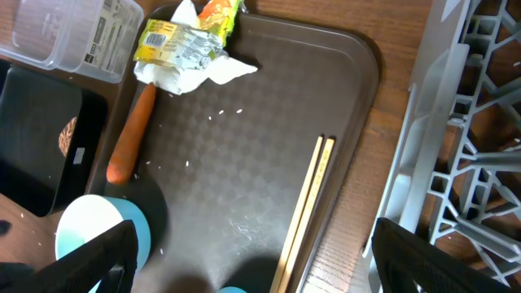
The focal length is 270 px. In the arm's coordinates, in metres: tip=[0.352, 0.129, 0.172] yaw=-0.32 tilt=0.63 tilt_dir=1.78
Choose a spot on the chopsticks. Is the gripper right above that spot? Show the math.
Chopsticks: pixel (305, 207)
Going straight down, the gripper lands at: (320, 198)
Error right in the picture: about -0.015 m
Error up in the picture: about -0.009 m
Picture right, in the arm's axes = (cos(yaw), sin(yaw)) = (cos(-0.32), sin(-0.32)) = (0.949, -0.315)
Picture up, in the arm's axes = (-sin(yaw), cos(yaw)) = (0.315, 0.949)
Move = error right * picture right + error up * picture up = -0.015 * (0.949, -0.315) + (-0.009) * (0.315, 0.949) = (-0.017, -0.004) m
Target = tip + move = (0.352, 0.129) + (-0.017, -0.004) = (0.335, 0.125) m
Distance to move = sqrt((-0.017)^2 + (-0.004)^2) = 0.017 m
Lined up (within 0.02 m)? 0.017 < 0.02, so yes
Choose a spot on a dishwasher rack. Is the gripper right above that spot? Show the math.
Dishwasher rack: pixel (456, 187)
Going straight down, the gripper lands at: (320, 198)
Error right in the picture: about 0.111 m
Error up in the picture: about 0.014 m
Picture right, in the arm's axes = (cos(yaw), sin(yaw)) = (cos(-0.32), sin(-0.32)) = (0.949, -0.315)
Picture up, in the arm's axes = (-sin(yaw), cos(yaw)) = (0.315, 0.949)
Move = error right * picture right + error up * picture up = 0.111 * (0.949, -0.315) + 0.014 * (0.315, 0.949) = (0.110, -0.022) m
Target = tip + move = (0.352, 0.129) + (0.110, -0.022) = (0.462, 0.107) m
Distance to move = sqrt(0.110^2 + (-0.022)^2) = 0.112 m
Lined up (within 0.02 m)? 0.112 >= 0.02, so no
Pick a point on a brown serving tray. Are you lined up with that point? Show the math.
Brown serving tray: pixel (269, 106)
Going straight down, the gripper lands at: (320, 198)
Error right in the picture: about -0.053 m
Error up in the picture: about 0.097 m
Picture right, in the arm's axes = (cos(yaw), sin(yaw)) = (cos(-0.32), sin(-0.32)) = (0.949, -0.315)
Picture up, in the arm's axes = (-sin(yaw), cos(yaw)) = (0.315, 0.949)
Move = error right * picture right + error up * picture up = -0.053 * (0.949, -0.315) + 0.097 * (0.315, 0.949) = (-0.020, 0.109) m
Target = tip + move = (0.352, 0.129) + (-0.020, 0.109) = (0.332, 0.238) m
Distance to move = sqrt((-0.020)^2 + 0.109^2) = 0.111 m
Lined up (within 0.02 m)? 0.111 >= 0.02, so no
